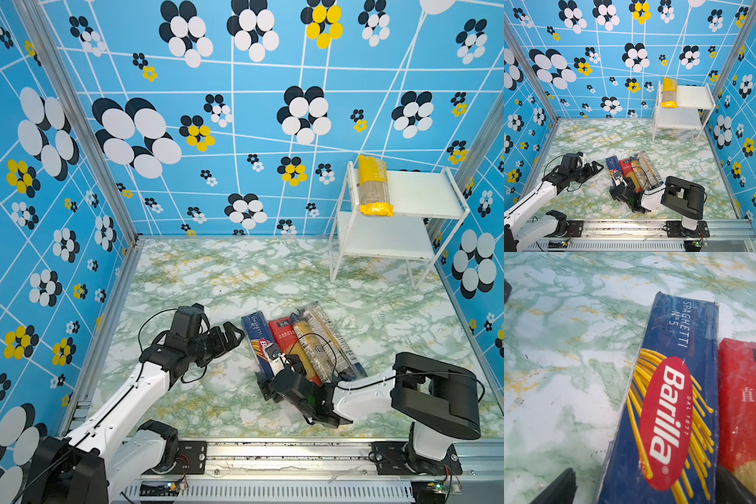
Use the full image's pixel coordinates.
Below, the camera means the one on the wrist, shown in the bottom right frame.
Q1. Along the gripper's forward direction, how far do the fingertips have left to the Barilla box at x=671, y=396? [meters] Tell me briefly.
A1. Approx. 0.027 m.

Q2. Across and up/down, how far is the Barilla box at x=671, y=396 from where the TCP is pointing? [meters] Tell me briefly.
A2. It needs 0.019 m right and 0.037 m up.

